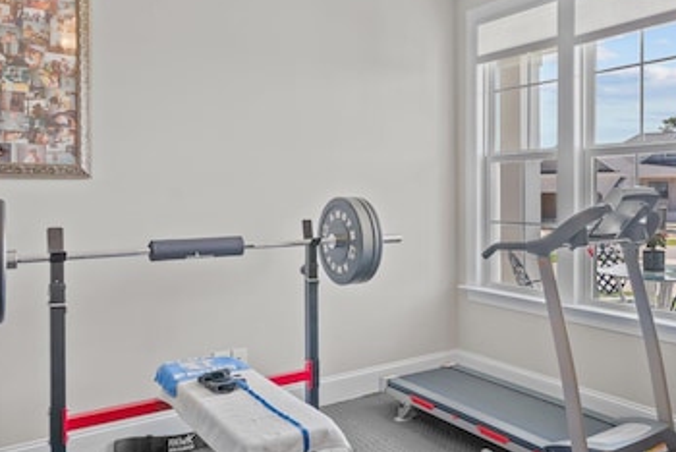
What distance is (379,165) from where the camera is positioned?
390 centimetres

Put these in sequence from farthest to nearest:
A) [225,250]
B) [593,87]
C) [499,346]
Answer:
1. [499,346]
2. [593,87]
3. [225,250]

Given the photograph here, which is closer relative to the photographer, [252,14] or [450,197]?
[252,14]

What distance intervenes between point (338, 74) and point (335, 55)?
0.12 m

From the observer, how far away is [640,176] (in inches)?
121

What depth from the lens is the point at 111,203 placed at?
3.10 meters

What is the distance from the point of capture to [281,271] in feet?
11.8

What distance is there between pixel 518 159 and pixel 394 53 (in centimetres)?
105

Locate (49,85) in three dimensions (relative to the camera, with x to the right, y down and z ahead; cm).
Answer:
(-127, -63, 293)

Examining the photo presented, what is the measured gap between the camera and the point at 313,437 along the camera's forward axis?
6.74ft

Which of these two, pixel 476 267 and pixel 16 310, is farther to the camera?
pixel 476 267

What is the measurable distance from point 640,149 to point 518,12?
1.23 meters

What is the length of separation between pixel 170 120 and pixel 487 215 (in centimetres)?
210

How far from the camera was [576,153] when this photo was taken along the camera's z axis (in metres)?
3.34

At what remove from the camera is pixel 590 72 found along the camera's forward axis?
10.8ft

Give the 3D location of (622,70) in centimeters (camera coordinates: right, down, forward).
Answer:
(153, -83, 310)

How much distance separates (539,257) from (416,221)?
160 cm

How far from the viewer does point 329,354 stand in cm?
377

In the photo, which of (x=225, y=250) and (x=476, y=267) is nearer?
(x=225, y=250)

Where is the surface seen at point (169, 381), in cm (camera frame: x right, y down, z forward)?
(-67, 63, 266)

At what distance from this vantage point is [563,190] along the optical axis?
3425 millimetres

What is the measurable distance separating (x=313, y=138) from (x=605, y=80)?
5.55 feet

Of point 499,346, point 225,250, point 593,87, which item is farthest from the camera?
point 499,346
